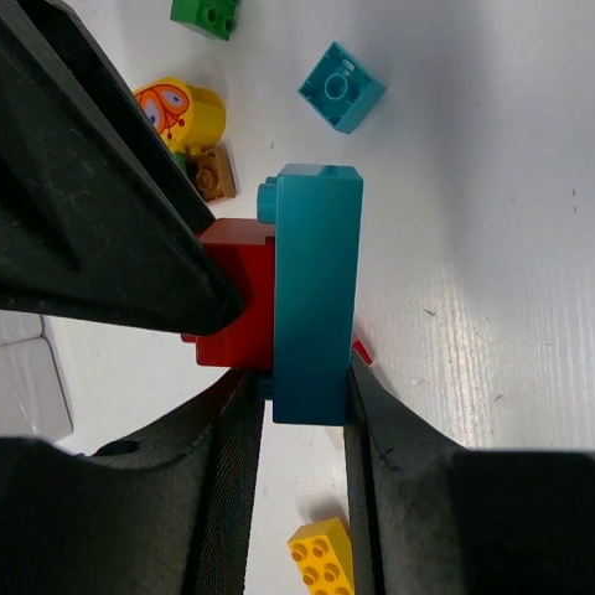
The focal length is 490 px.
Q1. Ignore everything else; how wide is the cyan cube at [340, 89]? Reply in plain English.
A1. 3.5 cm, roughly.

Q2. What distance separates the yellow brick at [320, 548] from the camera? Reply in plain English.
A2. It's 29.4 cm away.

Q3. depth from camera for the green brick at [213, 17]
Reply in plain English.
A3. Roughly 27.7 cm from the viewpoint.

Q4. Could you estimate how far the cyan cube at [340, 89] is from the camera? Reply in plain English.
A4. Around 25.3 cm.

